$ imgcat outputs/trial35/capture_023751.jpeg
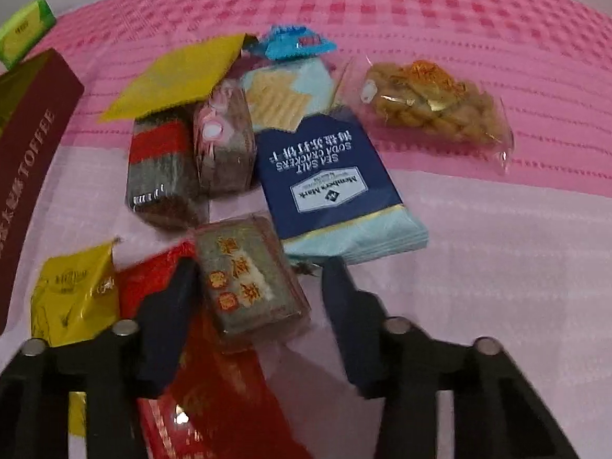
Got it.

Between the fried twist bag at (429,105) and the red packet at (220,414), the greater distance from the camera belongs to the fried twist bag.
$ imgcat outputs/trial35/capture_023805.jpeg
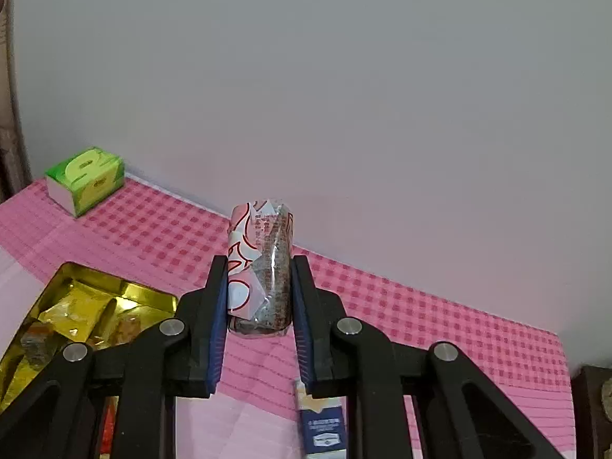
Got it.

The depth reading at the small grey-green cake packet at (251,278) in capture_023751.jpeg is 106 millimetres.
